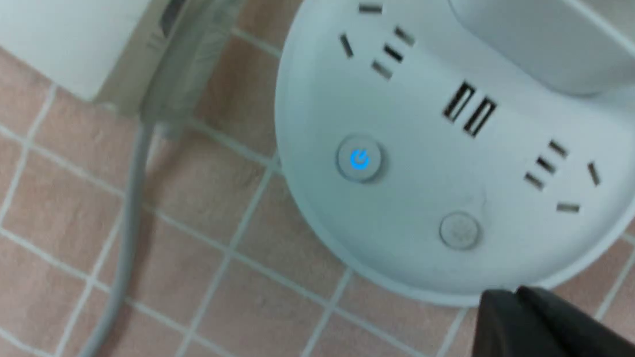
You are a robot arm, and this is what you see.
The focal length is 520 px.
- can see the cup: no
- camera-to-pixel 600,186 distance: 7 inches
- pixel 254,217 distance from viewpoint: 8 inches
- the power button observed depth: 7 inches
